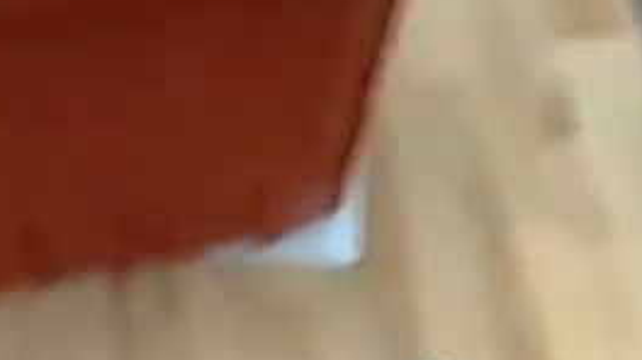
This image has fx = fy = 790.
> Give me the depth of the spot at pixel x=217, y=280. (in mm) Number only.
332
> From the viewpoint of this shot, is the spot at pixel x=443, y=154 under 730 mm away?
Yes
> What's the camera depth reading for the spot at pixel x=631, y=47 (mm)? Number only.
416
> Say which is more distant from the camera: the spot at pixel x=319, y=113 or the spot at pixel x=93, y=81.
spot at pixel x=319, y=113
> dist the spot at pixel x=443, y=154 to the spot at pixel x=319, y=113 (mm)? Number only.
127
